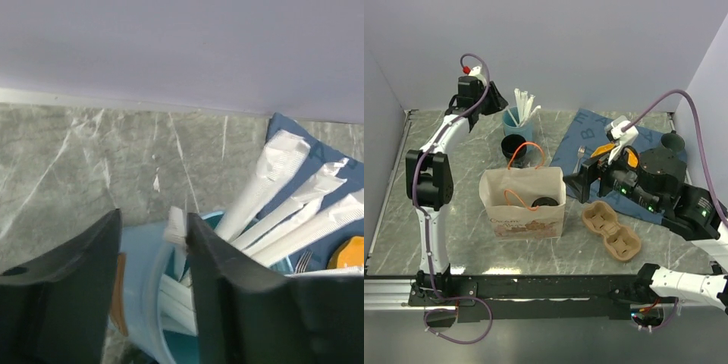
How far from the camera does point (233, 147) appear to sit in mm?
416

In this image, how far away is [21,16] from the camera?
0.640 ft

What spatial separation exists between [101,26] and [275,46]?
6.42 inches

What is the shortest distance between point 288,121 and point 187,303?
1.194ft

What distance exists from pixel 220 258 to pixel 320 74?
13.85 inches

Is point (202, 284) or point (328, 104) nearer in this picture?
point (202, 284)

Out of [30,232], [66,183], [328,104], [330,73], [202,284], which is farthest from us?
[328,104]

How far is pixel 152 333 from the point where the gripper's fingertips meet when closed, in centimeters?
6.4

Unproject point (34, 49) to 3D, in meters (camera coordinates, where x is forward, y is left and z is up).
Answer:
(0.229, 0.118, 0.106)

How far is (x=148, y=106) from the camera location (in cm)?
35.7

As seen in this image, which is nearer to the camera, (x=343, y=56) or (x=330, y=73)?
(x=343, y=56)

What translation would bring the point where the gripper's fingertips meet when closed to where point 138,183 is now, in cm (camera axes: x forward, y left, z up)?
(18.1, 3.4, 1.7)

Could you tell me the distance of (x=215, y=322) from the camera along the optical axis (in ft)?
0.212

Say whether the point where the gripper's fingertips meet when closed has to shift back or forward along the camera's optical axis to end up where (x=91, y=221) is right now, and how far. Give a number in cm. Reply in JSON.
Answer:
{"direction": "forward", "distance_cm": 14.6}

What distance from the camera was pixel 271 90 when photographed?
0.390m

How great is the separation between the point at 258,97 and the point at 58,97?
255 millimetres

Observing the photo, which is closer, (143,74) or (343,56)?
(143,74)

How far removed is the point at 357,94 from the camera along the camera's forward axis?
456 millimetres

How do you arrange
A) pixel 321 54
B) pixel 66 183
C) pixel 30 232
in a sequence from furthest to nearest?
pixel 321 54
pixel 66 183
pixel 30 232

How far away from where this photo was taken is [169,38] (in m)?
0.247

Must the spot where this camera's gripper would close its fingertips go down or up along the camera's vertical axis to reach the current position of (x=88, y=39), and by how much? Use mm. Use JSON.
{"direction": "up", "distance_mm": 132}

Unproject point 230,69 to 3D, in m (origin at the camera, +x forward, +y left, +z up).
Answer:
(0.317, -0.051, 0.119)

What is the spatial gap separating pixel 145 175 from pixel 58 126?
10.6cm

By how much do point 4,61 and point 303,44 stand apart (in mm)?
271

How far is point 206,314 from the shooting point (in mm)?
78

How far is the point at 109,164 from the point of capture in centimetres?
31.7

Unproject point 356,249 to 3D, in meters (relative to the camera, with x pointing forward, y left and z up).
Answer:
(0.493, -0.282, -0.109)
